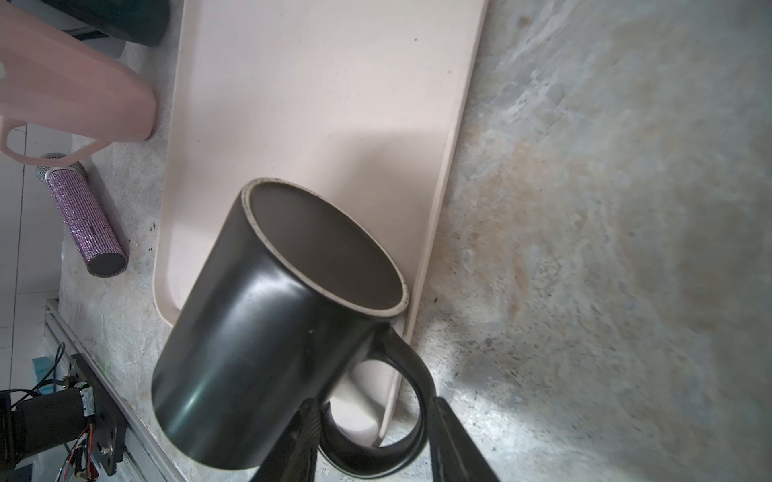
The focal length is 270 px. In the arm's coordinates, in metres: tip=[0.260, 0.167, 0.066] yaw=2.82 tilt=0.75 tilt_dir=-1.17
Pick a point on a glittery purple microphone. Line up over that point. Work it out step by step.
Glittery purple microphone: pixel (92, 233)
Going straight down, the gripper lands at: (422, 370)
Offset right in the image ≈ -0.406 m
Offset up in the image ≈ 0.099 m
Image right, in the arm's axes = (cos(yaw), sin(yaw)) = (cos(2.82), sin(2.82)) = (-0.949, 0.316)
Image up, in the arm's axes = (-sin(yaw), cos(yaw)) = (-0.316, -0.949)
Move = offset right × image right + offset up × image up = -0.406 × (-0.949, 0.316) + 0.099 × (-0.316, -0.949) = (0.354, -0.222) m
New position = tip + move = (0.260, 0.167) + (0.354, -0.222) = (0.614, -0.055) m
Length of the move = √(0.354² + (-0.222)²) = 0.418 m
Lined up already (within 0.02 m)? 0.418 ≥ 0.02, so no
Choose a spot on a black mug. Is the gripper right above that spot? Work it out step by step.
Black mug: pixel (296, 303)
Going straight down, the gripper lands at: (422, 370)
Offset right in the image ≈ -0.011 m
Offset up in the image ≈ 0.037 m
Image right, in the arm's axes = (cos(yaw), sin(yaw)) = (cos(2.82), sin(2.82)) = (-0.949, 0.316)
Image up, in the arm's axes = (-sin(yaw), cos(yaw)) = (-0.316, -0.949)
Move = offset right × image right + offset up × image up = -0.011 × (-0.949, 0.316) + 0.037 × (-0.316, -0.949) = (-0.001, -0.039) m
New position = tip + move = (0.260, 0.167) + (-0.001, -0.039) = (0.259, 0.128) m
Length of the move = √((-0.001)² + (-0.039)²) = 0.039 m
Lined up (within 0.02 m)? 0.039 ≥ 0.02, so no
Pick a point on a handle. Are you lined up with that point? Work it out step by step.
Handle: pixel (65, 161)
Going straight down, the gripper lands at: (422, 370)
Offset right in the image ≈ -0.353 m
Offset up in the image ≈ 0.158 m
Image right, in the arm's axes = (cos(yaw), sin(yaw)) = (cos(2.82), sin(2.82)) = (-0.949, 0.316)
Image up, in the arm's axes = (-sin(yaw), cos(yaw)) = (-0.316, -0.949)
Move = offset right × image right + offset up × image up = -0.353 × (-0.949, 0.316) + 0.158 × (-0.316, -0.949) = (0.285, -0.261) m
New position = tip + move = (0.260, 0.167) + (0.285, -0.261) = (0.545, -0.094) m
Length of the move = √(0.285² + (-0.261)²) = 0.386 m
Lined up (within 0.02 m)? 0.386 ≥ 0.02, so no
